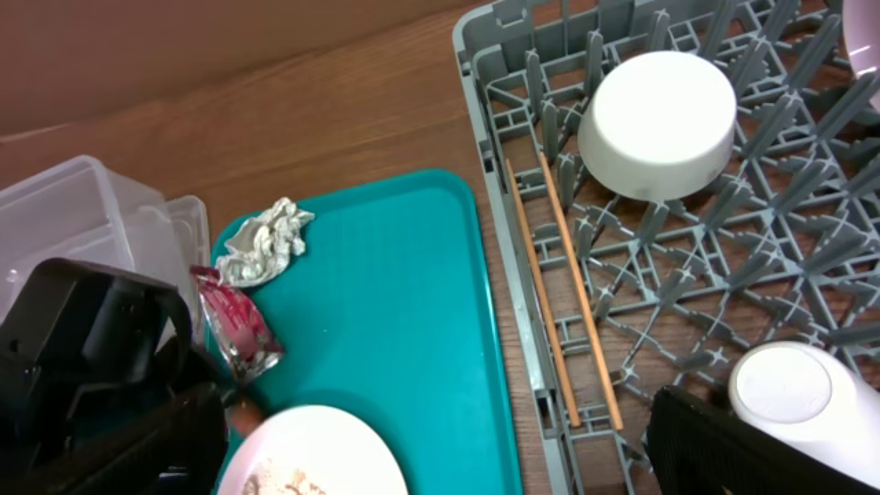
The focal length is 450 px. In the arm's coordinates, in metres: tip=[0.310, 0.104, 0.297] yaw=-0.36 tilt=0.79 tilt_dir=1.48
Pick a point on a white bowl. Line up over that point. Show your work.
White bowl: pixel (657, 124)
Spot straight below the gripper: (529, 399)
Offset right in the picture ≈ 0.109 m
Offset up in the picture ≈ 0.193 m
Picture right, in the arm's axes = (cos(yaw), sin(yaw)) = (cos(-0.36), sin(-0.36)) = (0.936, -0.352)
Picture up, in the arm's axes = (-sin(yaw), cos(yaw)) = (0.352, 0.936)
Move = offset right * picture right + offset up * picture up = 0.109 * (0.936, -0.352) + 0.193 * (0.352, 0.936) = (0.170, 0.142) m
Goal = tip + move = (0.310, 0.104) + (0.170, 0.142) = (0.480, 0.246) m
Distance to move = sqrt(0.170^2 + 0.142^2) = 0.222 m
Already lined up (within 0.02 m)? 0.222 >= 0.02, so no
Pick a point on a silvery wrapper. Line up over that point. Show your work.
Silvery wrapper: pixel (268, 241)
Spot straight below the gripper: (529, 399)
Offset right in the picture ≈ -0.256 m
Offset up in the picture ≈ 0.153 m
Picture right, in the arm's axes = (cos(yaw), sin(yaw)) = (cos(-0.36), sin(-0.36)) = (0.936, -0.352)
Picture up, in the arm's axes = (-sin(yaw), cos(yaw)) = (0.352, 0.936)
Move = offset right * picture right + offset up * picture up = -0.256 * (0.936, -0.352) + 0.153 * (0.352, 0.936) = (-0.186, 0.233) m
Goal = tip + move = (0.310, 0.104) + (-0.186, 0.233) = (0.124, 0.337) m
Distance to move = sqrt((-0.186)^2 + 0.233^2) = 0.298 m
Already lined up (within 0.02 m)? 0.298 >= 0.02, so no
